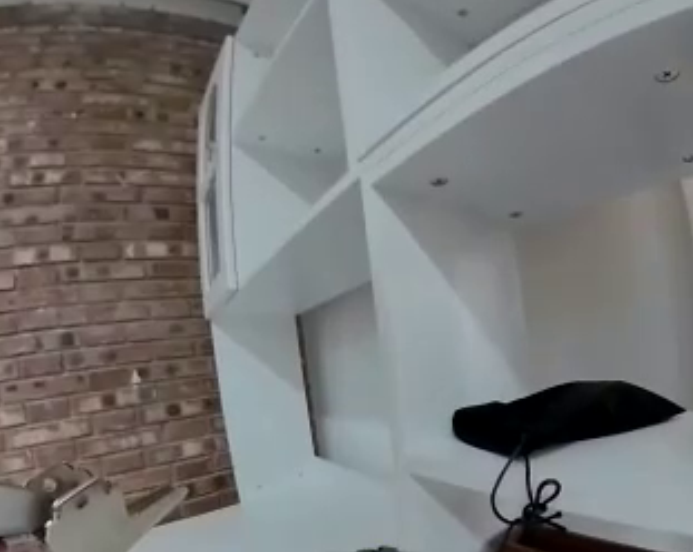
Depth reading at pixel (210, 314)? Use centimetres. Answer in a sentence.

The depth of pixel (210, 314) is 80.8 cm.

Say the depth of pixel (433, 125). Use centimetres. Answer in a sentence.

Seen from the camera, pixel (433, 125) lies at a depth of 23.2 cm.

How far off is pixel (328, 94) from pixel (547, 464)? Use centimetres. Answer in a sentence.

distance from pixel (547, 464) to pixel (328, 94) is roughly 64.4 cm

What is the Euclidean distance between pixel (116, 359) and the clip at (99, 537)? Use centimetres. Answer in a sentence.

The actual distance between pixel (116, 359) and the clip at (99, 537) is close to 81.6 cm.

How far away does the clip at (99, 537) sit from the point where this was shot? Use centimetres. Answer in a sentence.

Looking through the camera, the clip at (99, 537) is about 13.8 cm away.

Which is further into the scene, pixel (328, 94) or pixel (547, 464)? Answer in a sentence.

Comparing pixel (328, 94) with pixel (547, 464), the object at greater depth is pixel (328, 94).

Estimate the distance that separates pixel (210, 314) and pixel (433, 125). Use centimetres. Answer in a sentence.

The real-world distance between pixel (210, 314) and pixel (433, 125) is approximately 72.1 cm.

